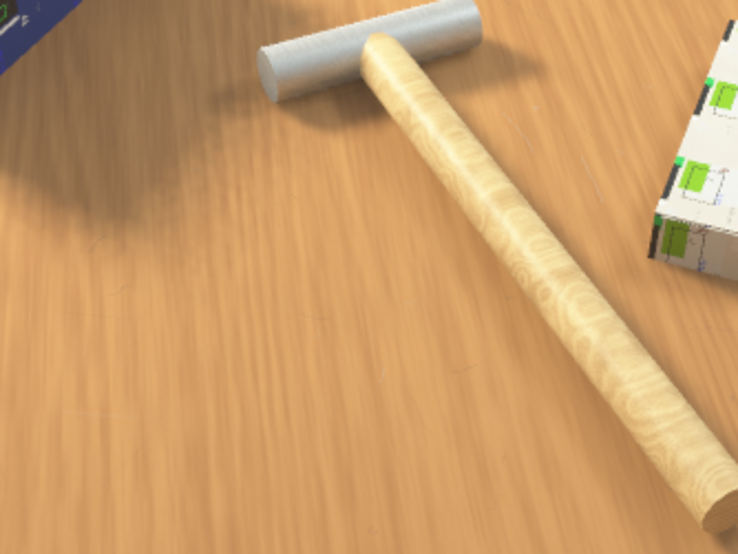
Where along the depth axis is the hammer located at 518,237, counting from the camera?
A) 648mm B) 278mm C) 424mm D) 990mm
A) 648mm
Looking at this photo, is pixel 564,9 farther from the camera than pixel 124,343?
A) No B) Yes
B) Yes
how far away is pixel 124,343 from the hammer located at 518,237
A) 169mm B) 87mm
A) 169mm
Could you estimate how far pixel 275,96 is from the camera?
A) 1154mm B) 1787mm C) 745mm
C) 745mm
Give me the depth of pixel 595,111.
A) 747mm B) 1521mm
A) 747mm
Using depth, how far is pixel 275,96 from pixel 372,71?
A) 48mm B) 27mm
A) 48mm
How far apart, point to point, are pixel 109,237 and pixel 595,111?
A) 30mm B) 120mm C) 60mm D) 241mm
D) 241mm
